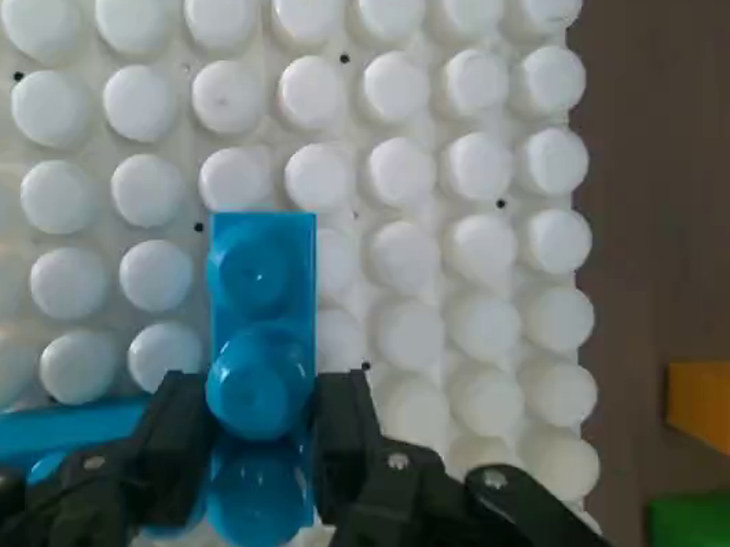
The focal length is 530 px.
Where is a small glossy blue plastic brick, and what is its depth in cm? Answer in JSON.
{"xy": [260, 259], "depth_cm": 13.1}
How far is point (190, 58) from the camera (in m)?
0.20
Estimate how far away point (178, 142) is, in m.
0.20
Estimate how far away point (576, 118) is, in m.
0.24
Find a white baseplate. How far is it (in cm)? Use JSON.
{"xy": [150, 61], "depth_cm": 19.3}
